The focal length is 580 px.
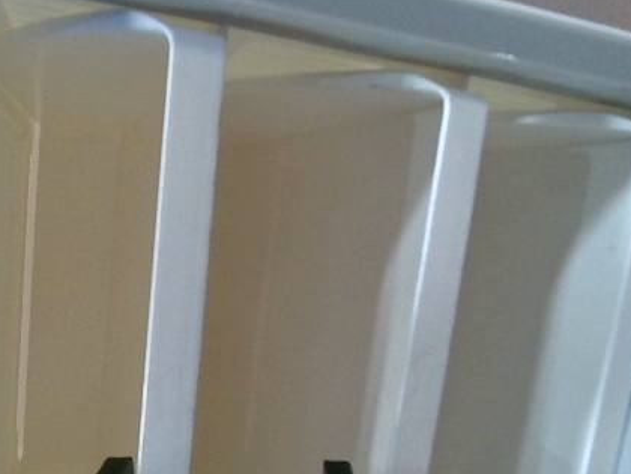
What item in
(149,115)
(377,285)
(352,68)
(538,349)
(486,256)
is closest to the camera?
(352,68)

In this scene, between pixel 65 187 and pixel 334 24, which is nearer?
pixel 334 24

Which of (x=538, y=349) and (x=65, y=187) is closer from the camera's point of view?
(x=538, y=349)

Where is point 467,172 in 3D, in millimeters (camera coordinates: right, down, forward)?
(38, -16, 153)

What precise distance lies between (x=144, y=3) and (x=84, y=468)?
380 millimetres

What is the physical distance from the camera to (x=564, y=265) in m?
0.196

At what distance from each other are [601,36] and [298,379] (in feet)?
0.487

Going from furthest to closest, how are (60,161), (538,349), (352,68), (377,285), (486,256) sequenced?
(60,161), (486,256), (538,349), (377,285), (352,68)

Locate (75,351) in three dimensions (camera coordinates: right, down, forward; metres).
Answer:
(-0.175, 0.083, 0.406)

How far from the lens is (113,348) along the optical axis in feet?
1.325

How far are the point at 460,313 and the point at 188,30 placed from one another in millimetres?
160

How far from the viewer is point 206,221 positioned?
127mm

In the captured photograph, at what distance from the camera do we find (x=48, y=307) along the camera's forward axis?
39.9 centimetres

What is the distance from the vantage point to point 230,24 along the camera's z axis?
127 millimetres

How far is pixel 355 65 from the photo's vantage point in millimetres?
147

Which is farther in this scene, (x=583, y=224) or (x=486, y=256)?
(x=486, y=256)

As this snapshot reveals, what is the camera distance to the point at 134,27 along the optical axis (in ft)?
0.398

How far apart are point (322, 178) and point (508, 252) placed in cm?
7.3

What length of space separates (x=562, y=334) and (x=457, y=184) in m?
0.076

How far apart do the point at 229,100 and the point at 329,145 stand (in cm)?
3.9

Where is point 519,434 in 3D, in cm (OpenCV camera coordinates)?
(7.1, 7.0, 20.6)

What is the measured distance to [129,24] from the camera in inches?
4.77

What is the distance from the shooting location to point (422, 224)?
155mm
